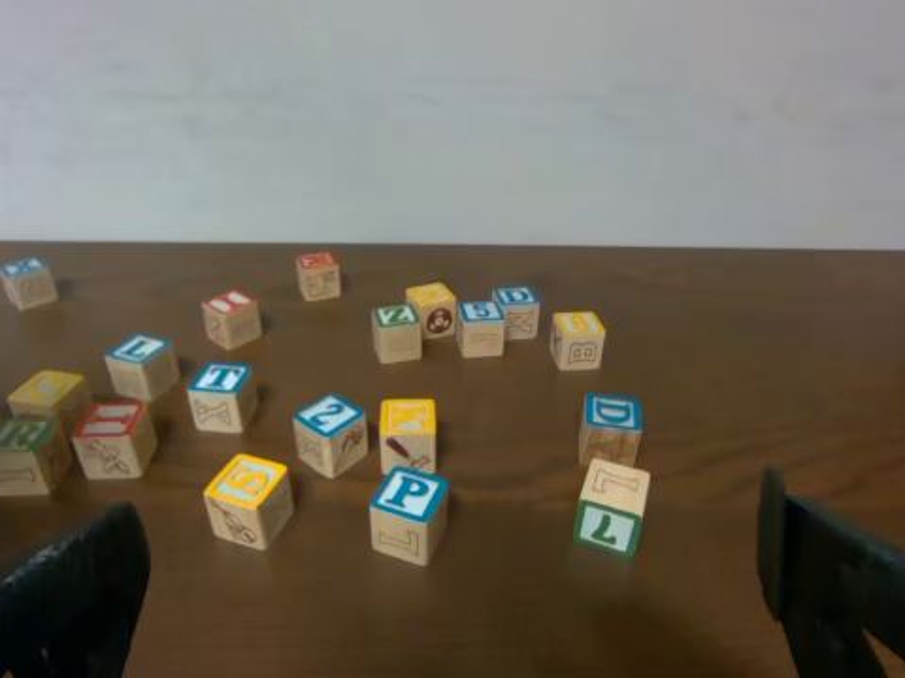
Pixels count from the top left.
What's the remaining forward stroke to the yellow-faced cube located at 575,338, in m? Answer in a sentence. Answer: The gripper's remaining advance to be level with the yellow-faced cube located at 575,338 is 0.317 m.
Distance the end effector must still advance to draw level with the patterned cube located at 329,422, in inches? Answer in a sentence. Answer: Ignoring sideways offset, the patterned cube located at 329,422 is ahead of the fingertips along the gripper's axis by 8.4 in.
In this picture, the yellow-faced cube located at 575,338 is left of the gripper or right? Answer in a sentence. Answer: To bring the tool in line with the yellow-faced cube located at 575,338, nudge it right.
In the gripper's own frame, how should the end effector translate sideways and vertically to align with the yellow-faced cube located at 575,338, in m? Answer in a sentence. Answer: The alignment correction needed for the yellow-faced cube located at 575,338 in the end effector's frame is 0.088 m right and 0.107 m down.
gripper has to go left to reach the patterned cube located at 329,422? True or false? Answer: true
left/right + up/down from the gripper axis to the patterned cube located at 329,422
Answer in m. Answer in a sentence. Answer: The in-plane displacement from the gripper axis to the patterned cube located at 329,422 amounts to 0.066 m left and 0.111 m down.
